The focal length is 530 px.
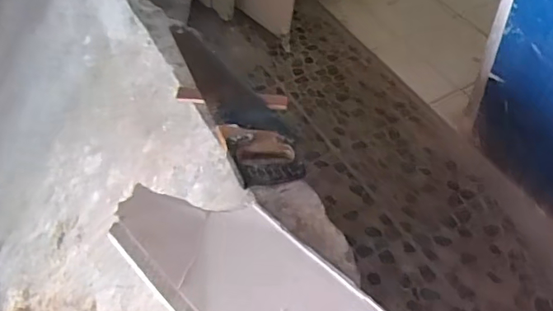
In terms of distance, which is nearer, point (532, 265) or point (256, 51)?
point (532, 265)

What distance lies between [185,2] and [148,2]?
0.59 metres

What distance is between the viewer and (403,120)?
162.0 centimetres

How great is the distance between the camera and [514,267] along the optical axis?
1.27 meters

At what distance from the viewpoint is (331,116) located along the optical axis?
1.64 metres

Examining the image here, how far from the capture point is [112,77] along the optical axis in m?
1.22

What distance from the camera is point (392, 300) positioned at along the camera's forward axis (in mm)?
1233

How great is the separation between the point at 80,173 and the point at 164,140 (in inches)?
12.09

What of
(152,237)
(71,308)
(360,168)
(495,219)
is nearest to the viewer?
(152,237)

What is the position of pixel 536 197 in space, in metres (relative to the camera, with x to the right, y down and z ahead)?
(0.660, 0.107, 1.350)

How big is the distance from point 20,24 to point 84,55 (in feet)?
1.28

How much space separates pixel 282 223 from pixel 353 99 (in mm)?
940

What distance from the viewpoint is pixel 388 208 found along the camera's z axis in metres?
1.42

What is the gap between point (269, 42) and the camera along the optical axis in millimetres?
1864

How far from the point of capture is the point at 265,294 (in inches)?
29.17

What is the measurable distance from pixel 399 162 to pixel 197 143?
28.57 inches

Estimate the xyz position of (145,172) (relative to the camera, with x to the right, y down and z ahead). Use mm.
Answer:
(-257, 34, 1048)

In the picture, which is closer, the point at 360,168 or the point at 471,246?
the point at 471,246

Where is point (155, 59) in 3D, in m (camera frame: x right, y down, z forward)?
(-0.259, -0.205, 1.144)

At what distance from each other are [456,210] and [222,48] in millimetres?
972

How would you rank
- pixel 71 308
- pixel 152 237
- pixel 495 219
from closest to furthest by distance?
pixel 152 237 < pixel 71 308 < pixel 495 219

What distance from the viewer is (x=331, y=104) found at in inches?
65.98

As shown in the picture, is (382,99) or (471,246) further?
(382,99)
